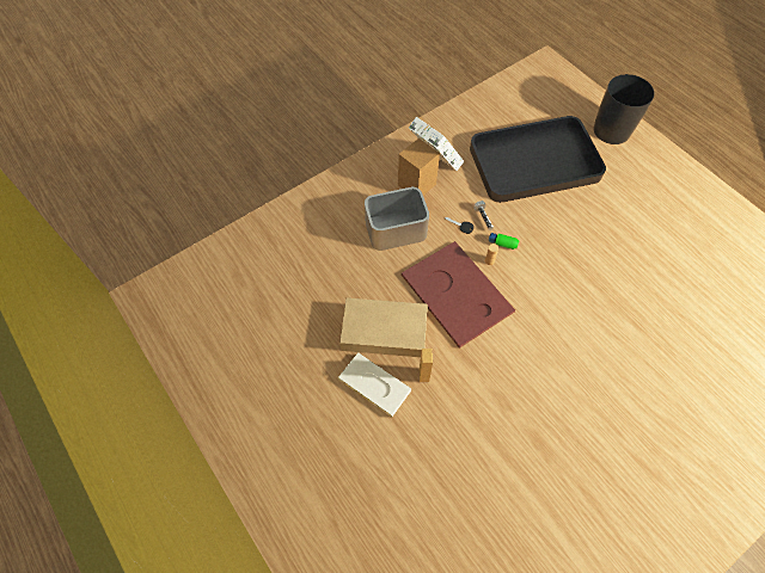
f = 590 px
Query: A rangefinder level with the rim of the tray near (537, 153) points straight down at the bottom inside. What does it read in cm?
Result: 1.9 centimeters
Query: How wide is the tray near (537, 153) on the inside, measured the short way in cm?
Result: 15.4 centimeters
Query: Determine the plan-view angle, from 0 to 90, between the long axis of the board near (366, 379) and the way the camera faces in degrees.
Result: 53°
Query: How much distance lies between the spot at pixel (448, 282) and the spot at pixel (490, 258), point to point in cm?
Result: 8.8 centimeters
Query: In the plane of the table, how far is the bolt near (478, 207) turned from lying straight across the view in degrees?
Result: 72°
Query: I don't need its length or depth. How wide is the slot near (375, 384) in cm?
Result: 2.8 centimeters
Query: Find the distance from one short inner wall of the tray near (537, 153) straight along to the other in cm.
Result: 23.1 centimeters
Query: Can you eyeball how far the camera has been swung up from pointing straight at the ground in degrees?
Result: 29°
